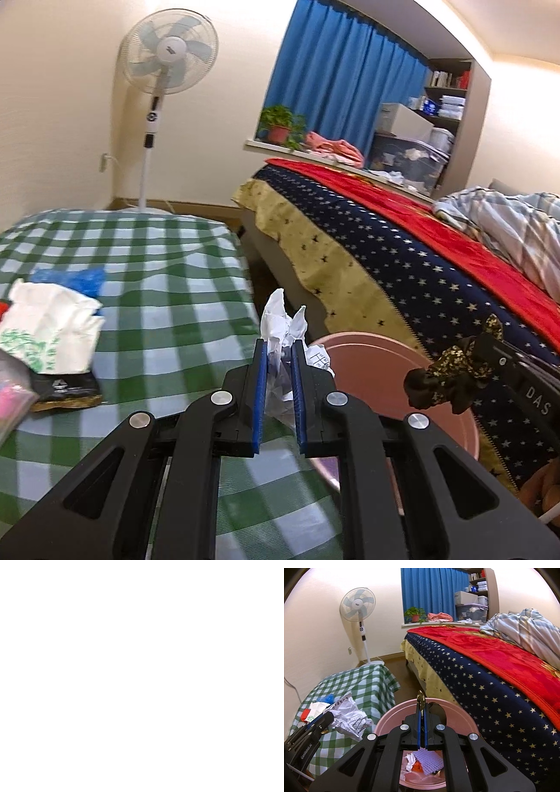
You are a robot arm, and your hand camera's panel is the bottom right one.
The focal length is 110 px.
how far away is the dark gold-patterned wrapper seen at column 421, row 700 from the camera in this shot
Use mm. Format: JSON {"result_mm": 120}
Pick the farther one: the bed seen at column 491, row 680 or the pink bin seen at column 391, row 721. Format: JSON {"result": "pink bin"}
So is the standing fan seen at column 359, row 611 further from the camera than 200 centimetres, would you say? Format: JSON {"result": false}
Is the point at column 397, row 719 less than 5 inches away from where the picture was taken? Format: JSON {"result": false}
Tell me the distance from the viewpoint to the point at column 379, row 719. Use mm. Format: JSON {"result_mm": 262}
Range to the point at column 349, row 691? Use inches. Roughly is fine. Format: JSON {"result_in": 13}
